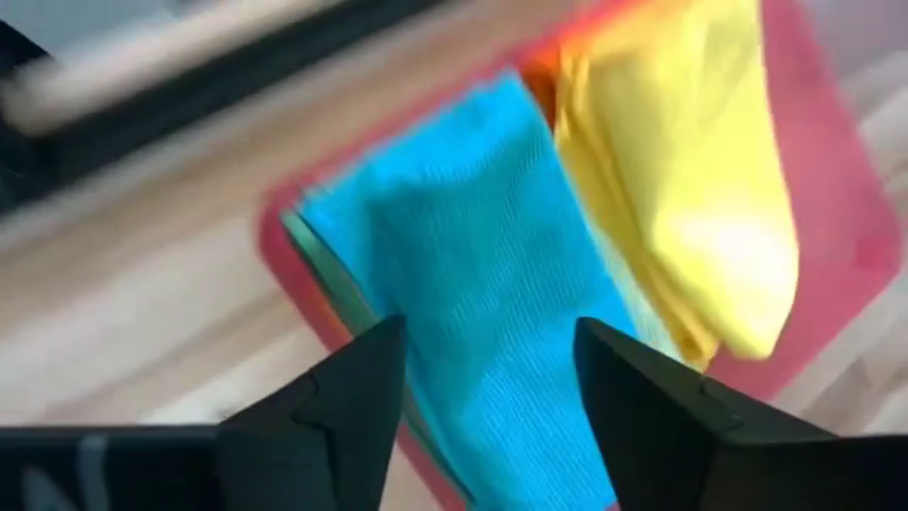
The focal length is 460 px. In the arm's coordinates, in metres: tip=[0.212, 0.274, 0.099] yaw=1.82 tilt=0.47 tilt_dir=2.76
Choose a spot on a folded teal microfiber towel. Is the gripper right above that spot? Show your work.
Folded teal microfiber towel: pixel (454, 270)
Going straight down, the gripper lands at: (449, 320)
Gap right in the picture ≈ 0.001 m
Gap up in the picture ≈ 0.016 m
Picture right, in the arm's axes = (cos(yaw), sin(yaw)) = (cos(1.82), sin(1.82)) = (-0.247, 0.969)
Picture up, in the arm's axes = (-sin(yaw), cos(yaw)) = (-0.969, -0.247)
Move = gap right · picture right + gap up · picture up = 0.001 · (-0.247, 0.969) + 0.016 · (-0.969, -0.247) = (-0.016, -0.003) m
Target = tip + move = (0.212, 0.274) + (-0.016, -0.003) = (0.196, 0.271) m
Length of the move = √((-0.016)² + (-0.003)²) = 0.016 m
Lined up (within 0.02 m)? 0.016 < 0.02, so yes
